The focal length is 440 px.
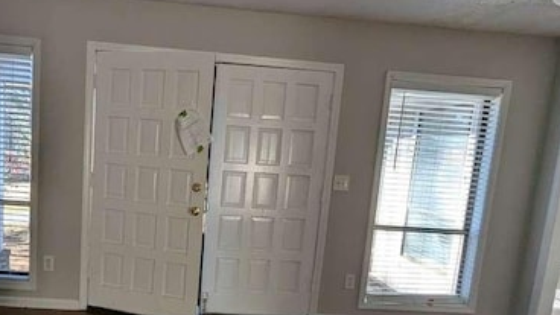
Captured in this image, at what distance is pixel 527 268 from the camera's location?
157 inches

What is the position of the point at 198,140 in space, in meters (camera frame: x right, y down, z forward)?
(-0.60, -0.12, 3.22)

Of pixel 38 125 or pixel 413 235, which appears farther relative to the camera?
pixel 413 235

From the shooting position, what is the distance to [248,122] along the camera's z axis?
3423mm

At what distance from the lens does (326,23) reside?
3587 mm

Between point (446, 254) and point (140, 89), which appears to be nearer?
point (140, 89)

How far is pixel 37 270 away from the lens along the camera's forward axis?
10.3ft

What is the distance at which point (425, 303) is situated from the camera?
3915 millimetres

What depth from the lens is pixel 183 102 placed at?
3.20 metres

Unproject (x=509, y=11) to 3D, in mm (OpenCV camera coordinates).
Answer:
(1482, -951, 3392)

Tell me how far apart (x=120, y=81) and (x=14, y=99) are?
81 centimetres

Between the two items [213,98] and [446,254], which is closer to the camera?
[213,98]

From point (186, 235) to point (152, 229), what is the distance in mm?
261

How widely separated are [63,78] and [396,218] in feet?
9.36

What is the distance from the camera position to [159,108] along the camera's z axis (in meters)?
3.18

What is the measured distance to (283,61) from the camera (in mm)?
3491

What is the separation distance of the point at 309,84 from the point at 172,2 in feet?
3.88

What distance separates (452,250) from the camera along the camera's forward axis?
3993mm

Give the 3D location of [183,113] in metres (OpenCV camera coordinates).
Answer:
(-0.71, -0.32, 3.19)

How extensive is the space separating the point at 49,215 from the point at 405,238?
114 inches

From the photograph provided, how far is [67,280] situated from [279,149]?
196 centimetres
